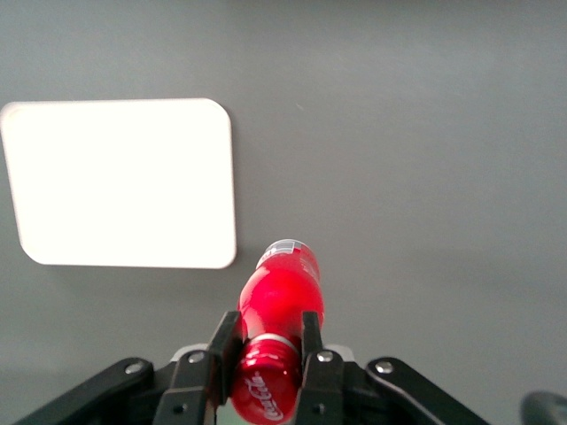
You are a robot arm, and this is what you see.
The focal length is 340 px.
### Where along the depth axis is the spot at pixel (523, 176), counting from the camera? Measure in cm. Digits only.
51.4

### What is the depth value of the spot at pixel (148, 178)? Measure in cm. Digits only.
55.8

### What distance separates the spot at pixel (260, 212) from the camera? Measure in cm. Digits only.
55.6

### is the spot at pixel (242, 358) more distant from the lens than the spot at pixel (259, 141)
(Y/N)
N

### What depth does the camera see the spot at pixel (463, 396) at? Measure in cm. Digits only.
59.2

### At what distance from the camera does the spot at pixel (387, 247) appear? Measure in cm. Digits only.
55.0

